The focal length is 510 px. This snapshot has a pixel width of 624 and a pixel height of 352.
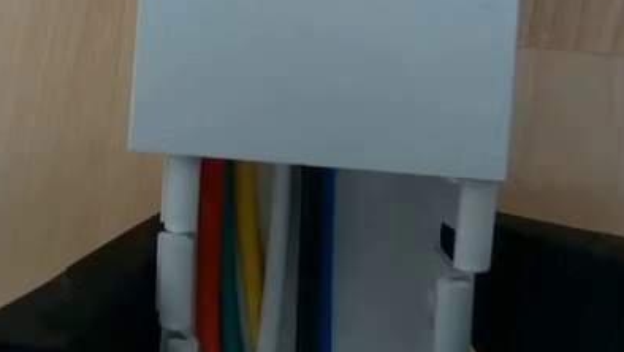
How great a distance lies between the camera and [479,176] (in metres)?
0.074

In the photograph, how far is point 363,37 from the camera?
0.232 feet

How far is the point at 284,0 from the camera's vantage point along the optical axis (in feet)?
0.230

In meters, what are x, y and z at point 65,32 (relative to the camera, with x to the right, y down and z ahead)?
(-0.060, -0.035, 0.117)

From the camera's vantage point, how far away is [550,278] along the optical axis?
75mm

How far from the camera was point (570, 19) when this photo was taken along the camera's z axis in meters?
0.110

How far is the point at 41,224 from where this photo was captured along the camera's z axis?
0.121m

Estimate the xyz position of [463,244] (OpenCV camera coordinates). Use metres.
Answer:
(0.023, 0.011, 0.083)

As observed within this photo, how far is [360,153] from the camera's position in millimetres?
73

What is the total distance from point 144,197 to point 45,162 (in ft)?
0.088

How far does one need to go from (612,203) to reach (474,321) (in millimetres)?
45

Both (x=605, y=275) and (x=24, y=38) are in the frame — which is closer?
(x=605, y=275)

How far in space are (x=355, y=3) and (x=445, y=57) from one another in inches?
0.57

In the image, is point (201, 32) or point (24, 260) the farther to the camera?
point (24, 260)

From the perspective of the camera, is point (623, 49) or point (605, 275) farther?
point (623, 49)

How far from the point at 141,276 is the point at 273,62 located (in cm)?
3.5

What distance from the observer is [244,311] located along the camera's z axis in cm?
9.9

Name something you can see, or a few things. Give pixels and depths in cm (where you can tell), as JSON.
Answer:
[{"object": "cables", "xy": [255, 292]}, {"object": "flat white cover", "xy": [330, 7], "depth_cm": 7.0}]
